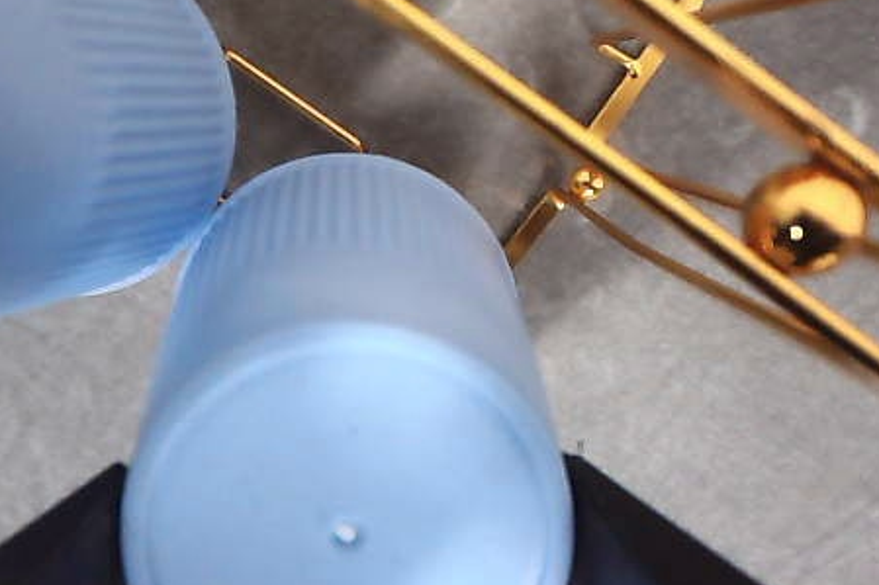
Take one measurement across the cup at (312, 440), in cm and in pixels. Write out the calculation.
True size ≈ 5.2 cm
Endpoints: (151, 398), (568, 507)
Size in the image = √((568 - 151)² + (507 - 398)²) = 431 px
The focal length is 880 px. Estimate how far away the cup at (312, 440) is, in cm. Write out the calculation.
Depth = focal length · true size / size in the image = 880 · 5.2 / 431 = 10.6 cm
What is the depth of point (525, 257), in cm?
24.9
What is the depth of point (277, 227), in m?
0.129
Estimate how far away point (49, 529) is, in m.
0.100
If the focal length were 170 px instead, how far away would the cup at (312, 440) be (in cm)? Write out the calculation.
Depth = focal length · true size / size in the image = 170 · 5.2 / 431 = 2.1 cm
